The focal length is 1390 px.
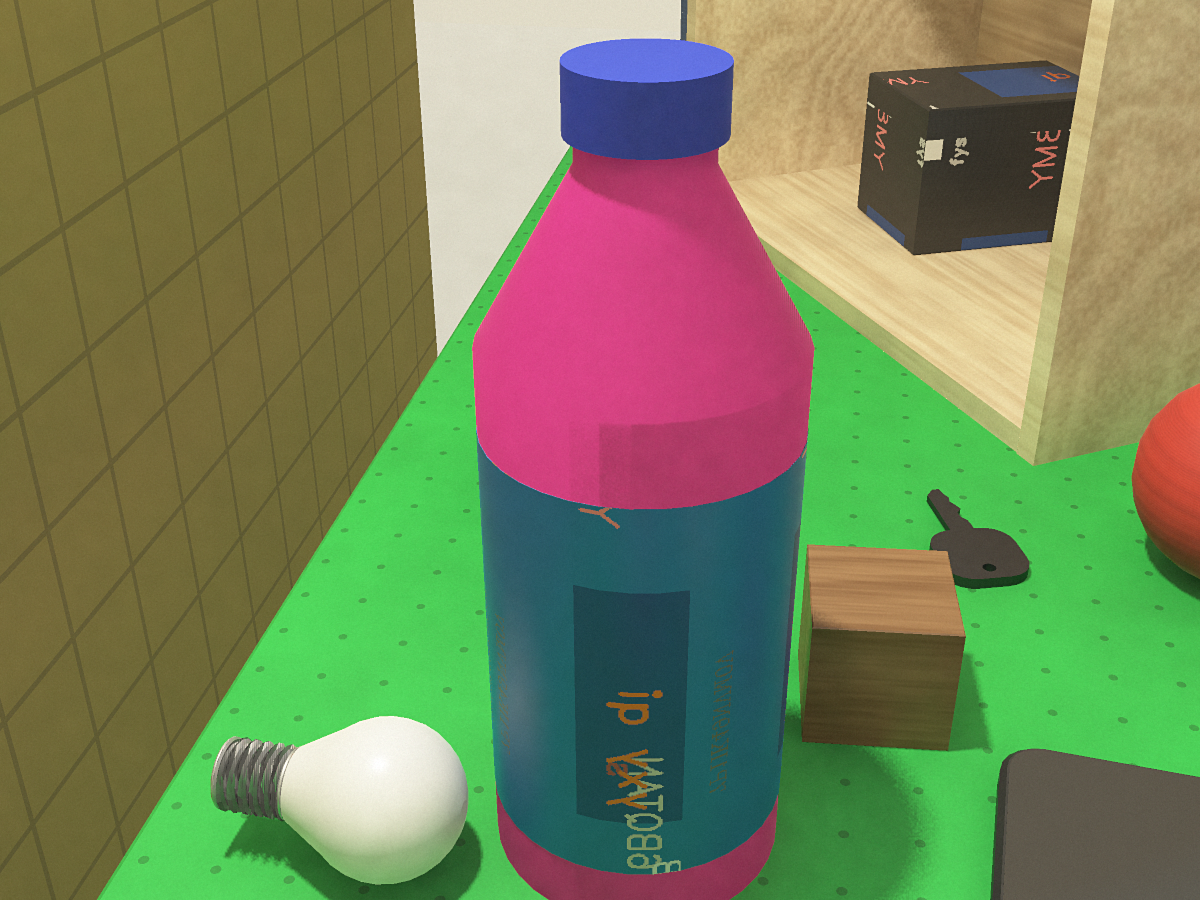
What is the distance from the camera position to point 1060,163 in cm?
60.0

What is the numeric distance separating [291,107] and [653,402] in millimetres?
444

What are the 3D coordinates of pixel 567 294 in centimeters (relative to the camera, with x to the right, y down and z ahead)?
(-0.6, -2.7, 24.2)

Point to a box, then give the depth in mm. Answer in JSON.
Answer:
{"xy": [966, 154], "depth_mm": 587}

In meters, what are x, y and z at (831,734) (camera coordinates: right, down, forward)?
(0.058, 0.071, 0.346)

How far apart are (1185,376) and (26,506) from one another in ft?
1.26

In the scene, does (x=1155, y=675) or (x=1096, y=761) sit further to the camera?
(x=1155, y=675)

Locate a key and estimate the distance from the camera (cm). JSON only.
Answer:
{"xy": [976, 549], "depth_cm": 41.7}

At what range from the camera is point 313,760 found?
30.1cm

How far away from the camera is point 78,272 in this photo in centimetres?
46.3

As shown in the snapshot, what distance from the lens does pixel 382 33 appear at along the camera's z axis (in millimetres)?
745

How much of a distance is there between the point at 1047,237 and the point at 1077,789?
1.156ft

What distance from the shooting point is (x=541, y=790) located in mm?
290

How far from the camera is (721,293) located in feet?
0.79

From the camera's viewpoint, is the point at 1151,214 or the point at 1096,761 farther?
the point at 1151,214

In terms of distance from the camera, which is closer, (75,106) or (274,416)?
(75,106)

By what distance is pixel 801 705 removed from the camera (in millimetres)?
356

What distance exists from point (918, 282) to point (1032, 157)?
78 mm

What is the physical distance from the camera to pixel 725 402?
0.790 feet
